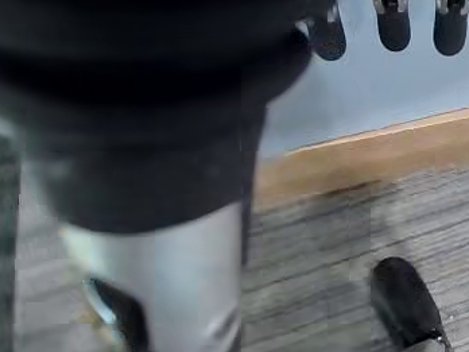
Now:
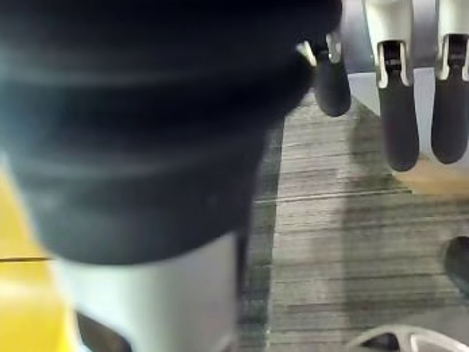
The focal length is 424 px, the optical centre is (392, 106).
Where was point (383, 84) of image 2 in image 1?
moved
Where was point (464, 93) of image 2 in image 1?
moved
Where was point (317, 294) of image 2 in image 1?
out of view
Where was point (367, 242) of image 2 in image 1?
hidden
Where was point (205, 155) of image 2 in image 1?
on the gripper
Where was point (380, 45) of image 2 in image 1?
moved
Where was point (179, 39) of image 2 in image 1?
on the gripper
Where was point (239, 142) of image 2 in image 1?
on the gripper
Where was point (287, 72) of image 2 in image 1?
on the gripper
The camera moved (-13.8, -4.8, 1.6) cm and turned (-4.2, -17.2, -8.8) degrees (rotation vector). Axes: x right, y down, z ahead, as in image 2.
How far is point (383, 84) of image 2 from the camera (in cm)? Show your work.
In image 1: it moved, so can't triangulate
Estimated depth ≈ 14.9 cm
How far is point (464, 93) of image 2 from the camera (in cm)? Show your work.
In image 1: it moved, so can't triangulate
Estimated depth ≈ 14.3 cm
